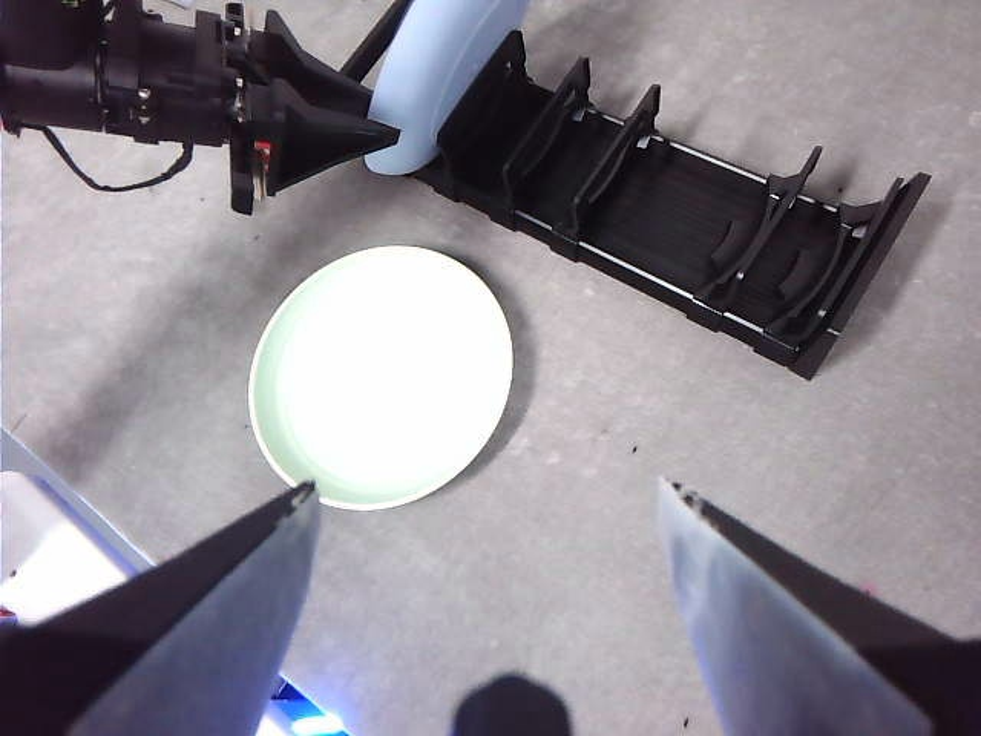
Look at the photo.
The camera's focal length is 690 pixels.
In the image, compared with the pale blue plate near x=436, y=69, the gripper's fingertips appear lower.
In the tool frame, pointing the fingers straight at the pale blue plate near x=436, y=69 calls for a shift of 41 millimetres left and 88 millimetres up.
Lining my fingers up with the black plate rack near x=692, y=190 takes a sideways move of 141 millimetres right.
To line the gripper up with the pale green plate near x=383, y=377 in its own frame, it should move 89 millimetres left and 125 millimetres down.
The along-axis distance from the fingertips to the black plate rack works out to 408 millimetres.
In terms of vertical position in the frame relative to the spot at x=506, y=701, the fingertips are further up.
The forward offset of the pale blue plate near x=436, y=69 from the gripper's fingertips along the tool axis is 354 millimetres.
